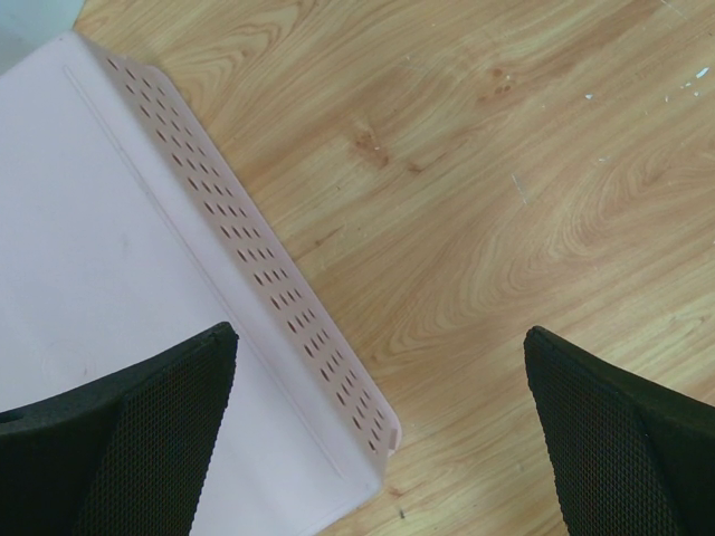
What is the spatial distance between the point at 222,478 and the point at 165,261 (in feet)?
0.35

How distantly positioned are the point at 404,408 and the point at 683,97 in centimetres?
25.9

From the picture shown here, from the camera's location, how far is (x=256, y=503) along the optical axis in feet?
0.75

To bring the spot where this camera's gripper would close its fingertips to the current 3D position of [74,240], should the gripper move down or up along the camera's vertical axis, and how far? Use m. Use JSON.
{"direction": "up", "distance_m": 0.033}

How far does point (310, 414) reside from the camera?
0.23 m

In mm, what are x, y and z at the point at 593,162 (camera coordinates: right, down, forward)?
(146, -65, 292)

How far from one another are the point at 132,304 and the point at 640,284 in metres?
0.29

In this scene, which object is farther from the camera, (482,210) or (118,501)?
(482,210)

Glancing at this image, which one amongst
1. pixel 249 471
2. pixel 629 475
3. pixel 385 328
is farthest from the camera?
pixel 385 328

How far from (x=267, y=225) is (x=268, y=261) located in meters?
0.04

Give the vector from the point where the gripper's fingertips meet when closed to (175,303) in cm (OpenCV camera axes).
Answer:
(-9.1, -0.3, 8.1)

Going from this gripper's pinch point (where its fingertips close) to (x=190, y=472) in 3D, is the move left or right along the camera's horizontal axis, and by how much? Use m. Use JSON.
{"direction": "left", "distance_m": 0.046}

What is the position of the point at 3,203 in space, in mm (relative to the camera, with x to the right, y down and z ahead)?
(-169, -31, 236)

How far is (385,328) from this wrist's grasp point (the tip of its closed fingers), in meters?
0.16

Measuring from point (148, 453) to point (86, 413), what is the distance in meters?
0.02

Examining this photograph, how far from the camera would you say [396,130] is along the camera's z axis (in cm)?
30.2

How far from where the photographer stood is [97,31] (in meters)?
0.32

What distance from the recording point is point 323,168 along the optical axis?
0.31 m

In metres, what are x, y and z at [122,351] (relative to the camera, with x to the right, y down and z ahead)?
(-0.111, 0.039, 0.232)

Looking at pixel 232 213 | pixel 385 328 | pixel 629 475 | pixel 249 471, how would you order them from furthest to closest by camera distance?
pixel 385 328
pixel 232 213
pixel 249 471
pixel 629 475

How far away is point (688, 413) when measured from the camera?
0.08 meters

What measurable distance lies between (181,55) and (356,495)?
0.28 m

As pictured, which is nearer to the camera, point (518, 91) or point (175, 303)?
point (175, 303)

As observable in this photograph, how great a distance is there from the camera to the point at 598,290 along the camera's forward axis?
0.963 ft

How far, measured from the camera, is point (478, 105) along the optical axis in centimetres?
29.7

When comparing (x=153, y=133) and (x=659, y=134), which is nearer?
(x=153, y=133)

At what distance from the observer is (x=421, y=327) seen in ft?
1.00
